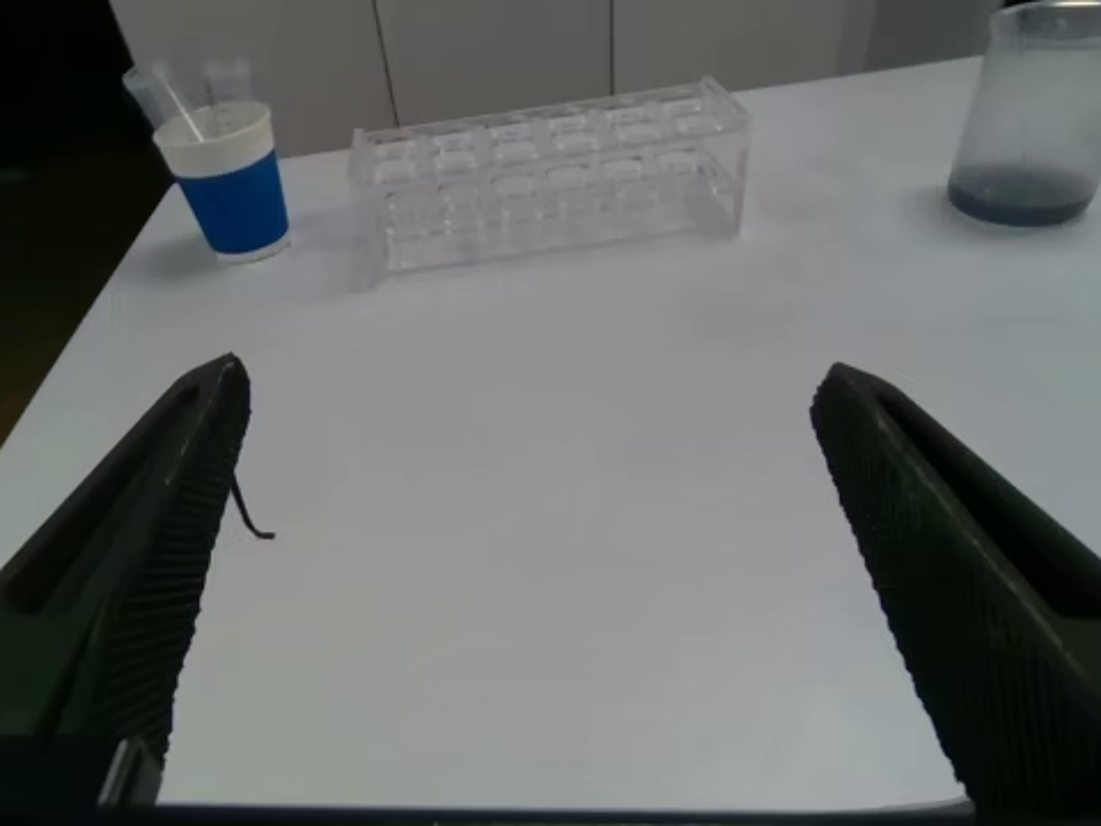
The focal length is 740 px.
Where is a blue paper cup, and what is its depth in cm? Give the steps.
Location: (228, 173)
Opposite edges: (208, 109), (242, 259)
Apparent span = sqrt((242 - 208)**2 + (259 - 109)**2) = 154 px
Physical span ~ 10.1 cm
Depth = focal length * physical span / apparent span = 740 * 10.1 / 154 = 48.5 cm
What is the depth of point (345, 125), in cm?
132.6
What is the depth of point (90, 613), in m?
0.073
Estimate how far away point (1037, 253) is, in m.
0.408
